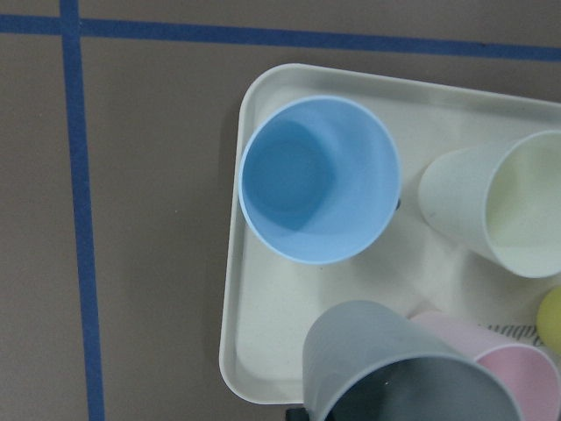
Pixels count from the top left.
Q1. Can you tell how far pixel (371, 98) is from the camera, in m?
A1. 0.27 meters

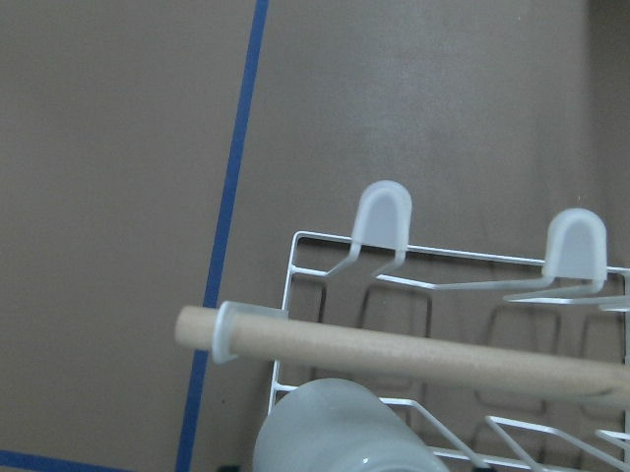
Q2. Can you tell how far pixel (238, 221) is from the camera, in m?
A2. 0.33 meters

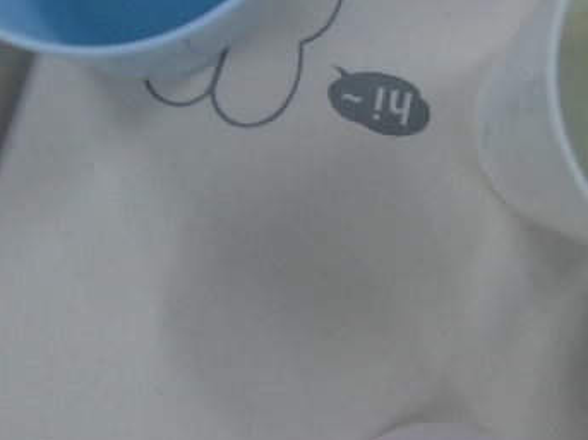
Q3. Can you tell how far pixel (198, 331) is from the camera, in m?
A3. 0.22 meters

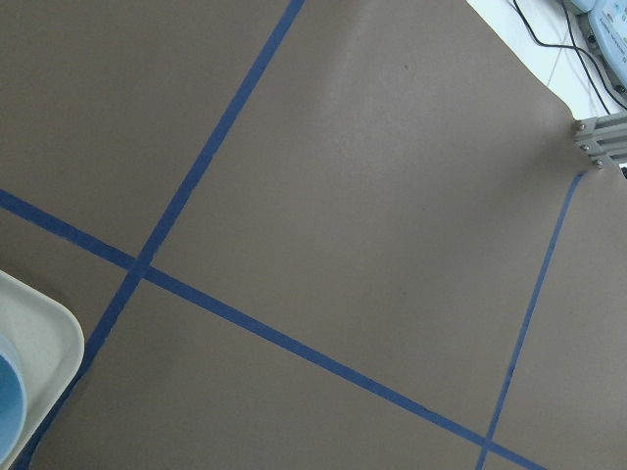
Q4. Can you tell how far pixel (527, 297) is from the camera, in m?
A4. 0.52 meters

